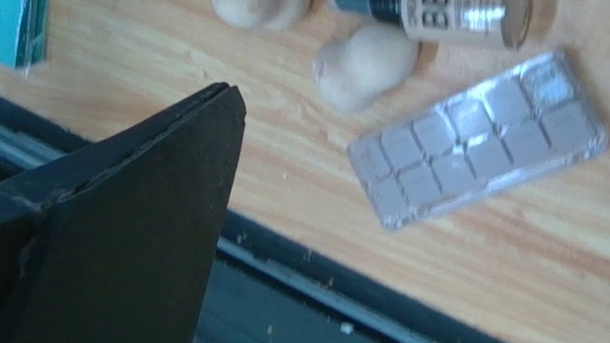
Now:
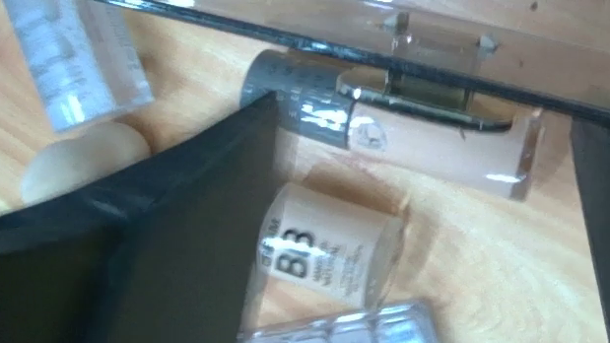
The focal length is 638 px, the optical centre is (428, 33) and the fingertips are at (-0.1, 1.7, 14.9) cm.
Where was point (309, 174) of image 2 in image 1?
out of view
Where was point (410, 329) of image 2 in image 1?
[551, 70]
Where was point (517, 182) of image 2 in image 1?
out of view
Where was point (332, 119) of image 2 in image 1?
out of view
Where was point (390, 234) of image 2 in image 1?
out of view
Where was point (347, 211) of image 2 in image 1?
out of view
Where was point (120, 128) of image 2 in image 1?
out of view
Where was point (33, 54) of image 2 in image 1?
out of view
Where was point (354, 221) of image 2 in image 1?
out of view
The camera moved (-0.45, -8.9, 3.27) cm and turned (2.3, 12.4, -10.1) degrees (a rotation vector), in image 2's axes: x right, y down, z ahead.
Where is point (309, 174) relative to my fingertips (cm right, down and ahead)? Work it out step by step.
Same point in image 1: out of view, so can't triangulate
Estimated depth ≈ 27.6 cm
Right of the camera = (x − centre x) × depth ÷ focal length = (309 − 428) × 27.6 ÷ 638 = -5.1 cm
Down from the camera = (y − centre y) × depth ÷ focal length = (174 − 33) × 27.6 ÷ 638 = 6.1 cm
Offset = (right, down, depth) − fingertips = (-5.1, 6.1, 27.6) − (-0.1, 1.7, 14.9) = (-5.0, 4.4, 12.7) cm
Between the fingers? no
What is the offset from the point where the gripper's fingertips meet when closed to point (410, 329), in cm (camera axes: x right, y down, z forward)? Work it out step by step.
Same point in image 1: (551, 70)
Lens distortion: small
With the camera's turn undone = (551, 70) rotated by (-2.3, -12.4, 10.1) degrees = (402, 104)
Disparity in y = 104 − 329 = -225 px
Pixels from centre = 104 − 33 = 71 px
Depth = (focal length × move down − pixels from centre × move ahead) ÷ disparity = (638 × (-8.9) − 71 × 3.27) ÷ (-225) = (-5678.2 − 232.17) ÷ (-225) = -5910.37 ÷ (-225) = 26.3 cm
Right of the camera = (x − centre x) × depth ÷ focal length = (410 − 428) × 26.3 ÷ 638 = -0.7 cm
Down from the camera = (y − centre y) × depth ÷ focal length = (329 − 33) × 26.3 ÷ 638 = 12.2 cm
Offset = (right, down, depth) − fingertips = (-0.7, 12.2, 26.3) − (-0.1, 1.7, 14.9) = (-0.6, 10.5, 11.4) cm
Between the fingers? no
